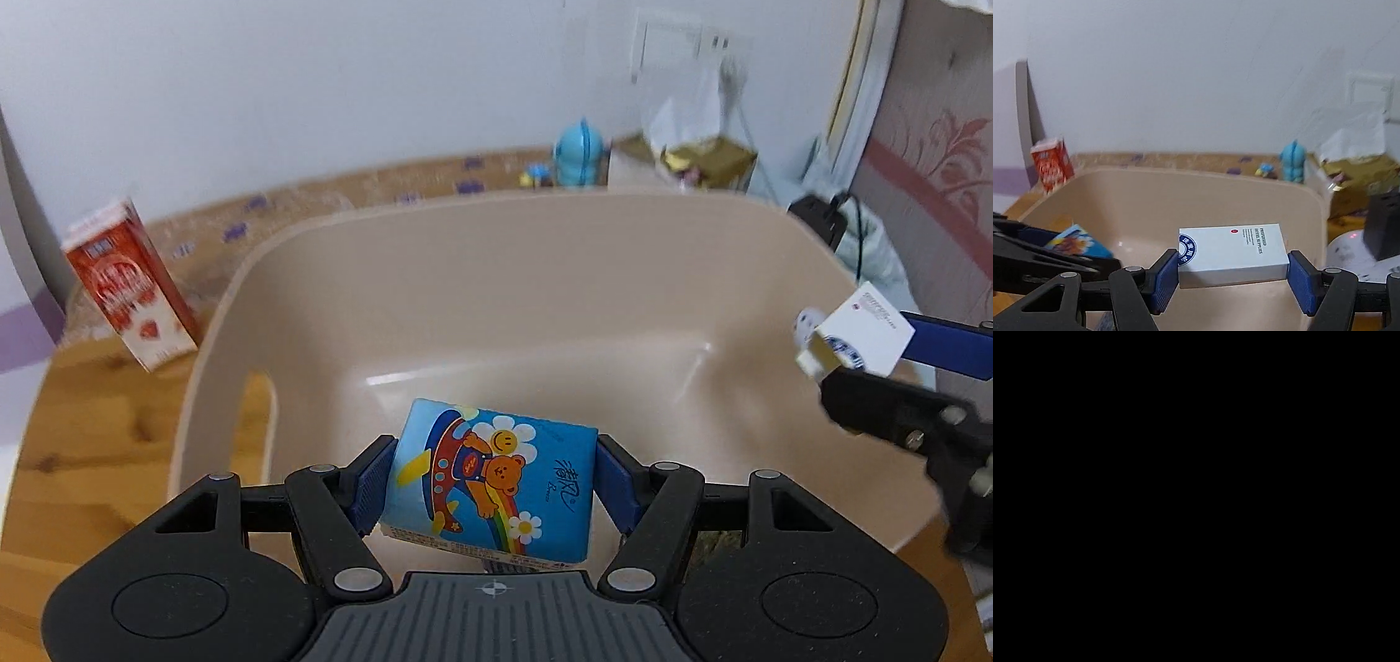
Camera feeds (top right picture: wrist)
1. Could you check if the white box at pixel column 1233, row 255 is closer to the camera than 19 centimeters?
(A) Yes
(B) No
A
2. Next, the distance between the spot at column 1315, row 57 and the white box at pixel column 1233, row 255.
(A) 47.7 centimeters
(B) 97.3 centimeters
A
3. Order the spot at column 1172, row 244 and the spot at column 1315, row 57 by distance to the camera: which is closest?
(A) the spot at column 1315, row 57
(B) the spot at column 1172, row 244
B
4. whether the spot at column 1006, row 187 is farther from the viewer than the spot at column 1043, row 35
(A) No
(B) Yes
B
5. Camera-to-spot at column 1231, row 31 range?
(A) 52.1 centimeters
(B) 30.0 centimeters
(C) 90.4 centimeters
(D) 17.3 centimeters
A
6. The spot at column 1345, row 120 and the spot at column 1249, row 295: which is further from the camera?
(A) the spot at column 1249, row 295
(B) the spot at column 1345, row 120
B
7. Tell me the distance between the spot at column 1006, row 187 and the spot at column 1172, row 244.
(A) 145.1 centimeters
(B) 71.6 centimeters
B
